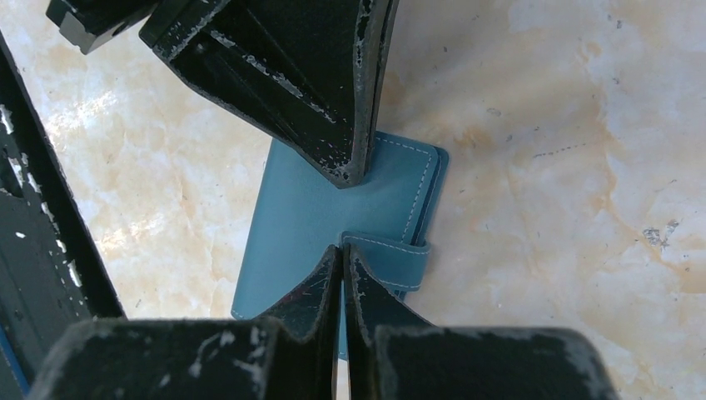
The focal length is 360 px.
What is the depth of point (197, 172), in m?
0.184
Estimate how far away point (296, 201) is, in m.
0.166
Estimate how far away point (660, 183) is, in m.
0.150
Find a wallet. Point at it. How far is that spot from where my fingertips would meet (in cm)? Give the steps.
Where the fingertips would meet: at (343, 252), depth ≈ 14.9 cm
Wallet: at (312, 216), depth ≈ 16.4 cm
Ahead = object depth - fingertip depth = 16.4 - 14.9 = 1.5 cm
Right of the fingertips ≈ -1.5 cm
Down from the fingertips ≈ -1.4 cm
Distance = √(ahead² + right² + down²) = √(1.5² + (-1.5)² + (-1.4)²) = 2.5 cm
